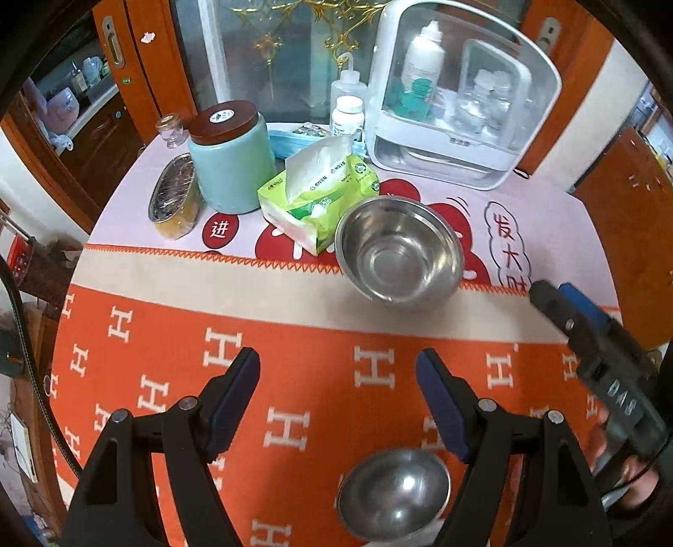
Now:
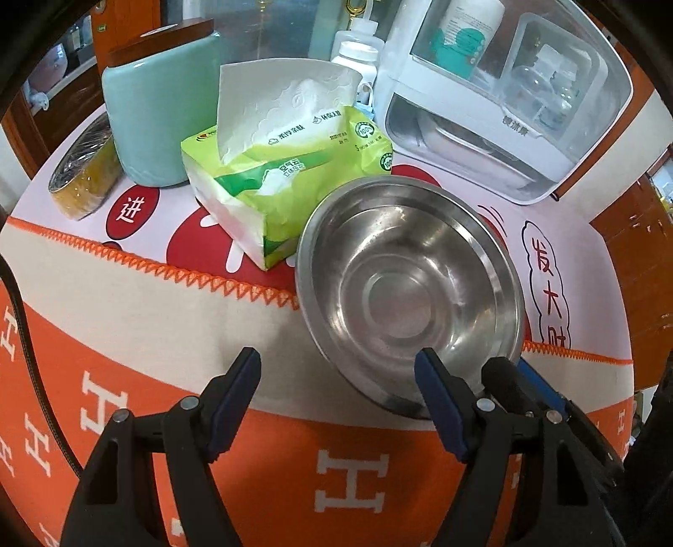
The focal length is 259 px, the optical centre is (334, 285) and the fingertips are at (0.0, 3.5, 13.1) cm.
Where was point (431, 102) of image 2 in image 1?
[400, 139]
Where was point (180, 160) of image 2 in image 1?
[256, 199]
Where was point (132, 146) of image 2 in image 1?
[218, 192]
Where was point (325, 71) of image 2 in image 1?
[332, 140]
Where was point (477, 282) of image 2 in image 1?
[433, 247]
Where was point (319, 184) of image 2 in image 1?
[340, 207]
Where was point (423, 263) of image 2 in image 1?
[403, 241]
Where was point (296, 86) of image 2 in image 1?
[318, 152]
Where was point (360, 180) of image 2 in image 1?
[361, 201]
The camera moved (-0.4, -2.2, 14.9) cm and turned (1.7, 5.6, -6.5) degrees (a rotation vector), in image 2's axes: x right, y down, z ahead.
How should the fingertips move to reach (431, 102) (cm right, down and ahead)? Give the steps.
In image 1: (400, 139)
Lens distortion: too large to triangulate
Depth ≈ 17.7 cm
Right of the camera ≈ 8.7 cm
Down from the camera ≈ -16.3 cm
From the fingertips = (right, down, depth) - fingertips = (8.7, -16.3, 17.7) - (0.0, 3.5, 13.1) = (8.7, -19.8, 4.6) cm
Between the fingers? no
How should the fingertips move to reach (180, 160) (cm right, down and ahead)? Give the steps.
In image 1: (256, 199)
Lens distortion: too large to triangulate
Depth ≈ 16.0 cm
Right of the camera ≈ -12.1 cm
Down from the camera ≈ -9.9 cm
From the fingertips = (right, down, depth) - fingertips = (-12.1, -9.9, 16.0) - (0.0, 3.5, 13.1) = (-12.1, -13.4, 2.9) cm
Between the fingers? no
